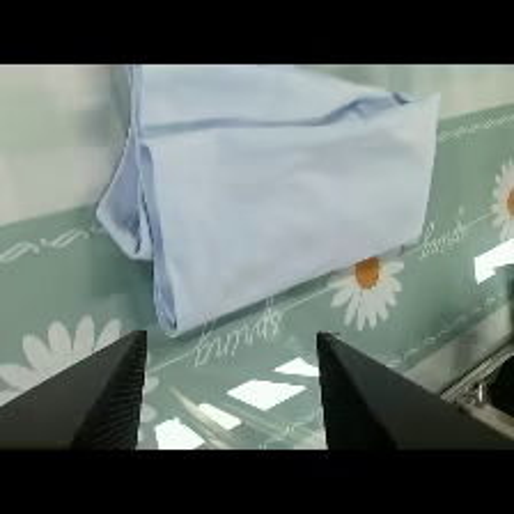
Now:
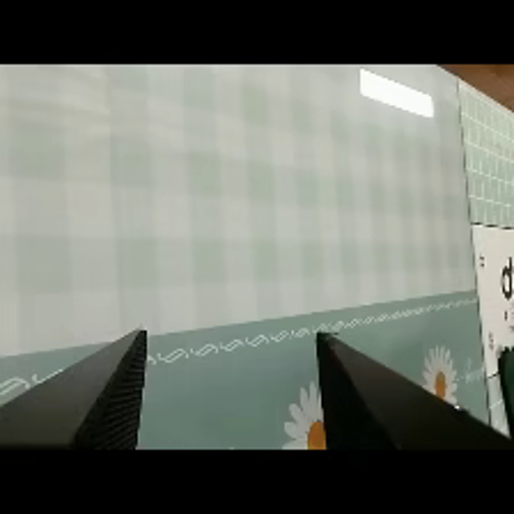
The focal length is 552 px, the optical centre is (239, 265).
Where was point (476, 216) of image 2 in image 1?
out of view
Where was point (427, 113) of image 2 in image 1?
out of view
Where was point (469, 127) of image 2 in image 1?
out of view
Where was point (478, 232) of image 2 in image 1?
out of view
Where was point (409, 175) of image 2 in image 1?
out of view
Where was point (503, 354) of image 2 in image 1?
out of view
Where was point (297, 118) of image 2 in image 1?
out of view
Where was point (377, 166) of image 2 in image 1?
out of view
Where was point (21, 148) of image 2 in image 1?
out of view
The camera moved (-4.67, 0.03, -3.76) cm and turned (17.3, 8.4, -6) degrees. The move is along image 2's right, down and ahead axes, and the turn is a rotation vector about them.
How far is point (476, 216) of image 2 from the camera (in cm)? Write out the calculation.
Match in image 1: out of view, so can't triangulate
Depth ≈ 96.7 cm
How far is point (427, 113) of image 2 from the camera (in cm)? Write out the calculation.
Match in image 1: out of view, so can't triangulate
Depth ≈ 86.0 cm
